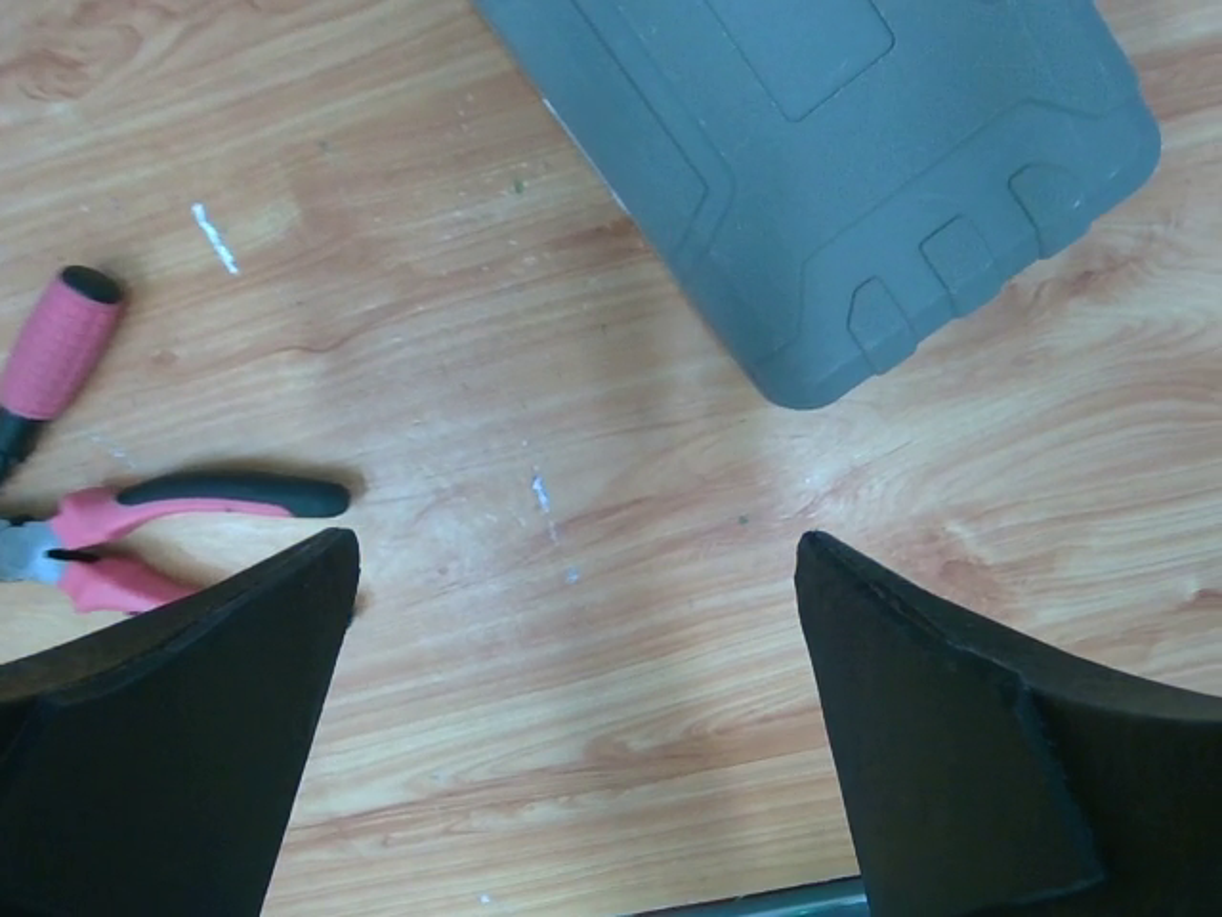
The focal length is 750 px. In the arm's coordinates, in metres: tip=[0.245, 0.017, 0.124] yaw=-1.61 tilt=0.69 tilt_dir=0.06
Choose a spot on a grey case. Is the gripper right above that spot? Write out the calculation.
Grey case: pixel (842, 170)
Going straight down, the gripper lands at: (612, 451)
Error right in the picture ≈ 0.062 m
Error up in the picture ≈ 0.083 m
Picture right, in the arm's axes = (cos(yaw), sin(yaw)) = (cos(-1.61), sin(-1.61)) = (-0.039, -0.999)
Picture up, in the arm's axes = (-sin(yaw), cos(yaw)) = (0.999, -0.039)
Move = error right · picture right + error up · picture up = 0.062 · (-0.039, -0.999) + 0.083 · (0.999, -0.039) = (0.080, -0.065) m
Goal = tip + move = (0.245, 0.017) + (0.080, -0.065) = (0.325, -0.048) m
Length of the move = √(0.080² + (-0.065)²) = 0.103 m
Lined up (within 0.02 m)? 0.103 ≥ 0.02, so no
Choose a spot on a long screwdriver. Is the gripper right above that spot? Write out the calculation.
Long screwdriver: pixel (69, 325)
Going straight down, the gripper lands at: (612, 451)
Error right in the picture ≈ -0.180 m
Error up in the picture ≈ 0.042 m
Picture right, in the arm's axes = (cos(yaw), sin(yaw)) = (cos(-1.61), sin(-1.61)) = (-0.039, -0.999)
Picture up, in the arm's axes = (-sin(yaw), cos(yaw)) = (0.999, -0.039)
Move = error right · picture right + error up · picture up = -0.180 · (-0.039, -0.999) + 0.042 · (0.999, -0.039) = (0.049, 0.178) m
Goal = tip + move = (0.245, 0.017) + (0.049, 0.178) = (0.294, 0.195) m
Length of the move = √(0.049² + 0.178²) = 0.185 m
Lined up (within 0.02 m)? 0.185 ≥ 0.02, so no
